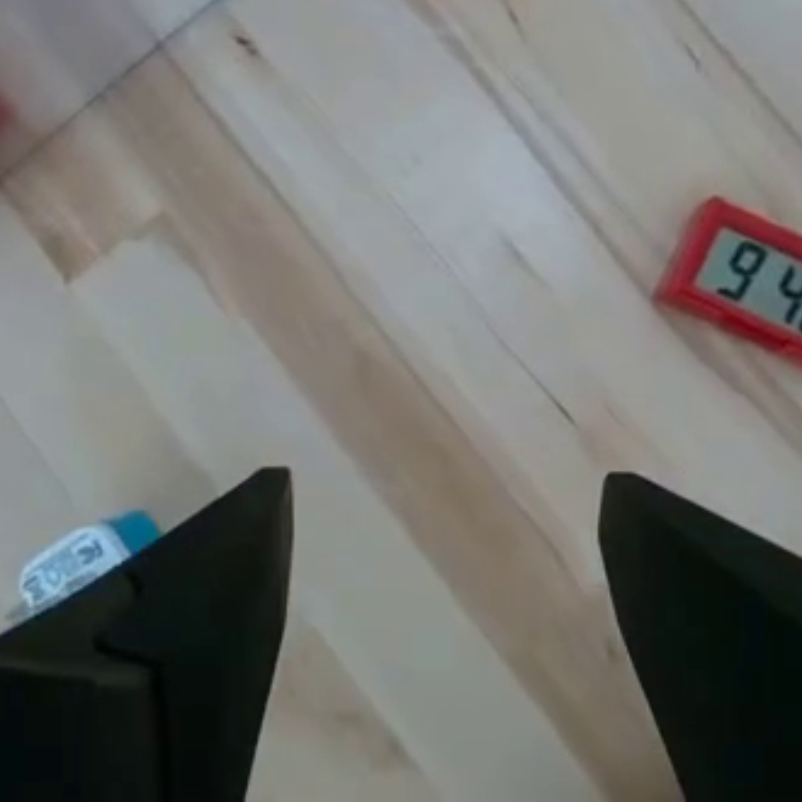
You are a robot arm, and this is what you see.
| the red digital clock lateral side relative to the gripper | right |
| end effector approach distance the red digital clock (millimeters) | 149 |
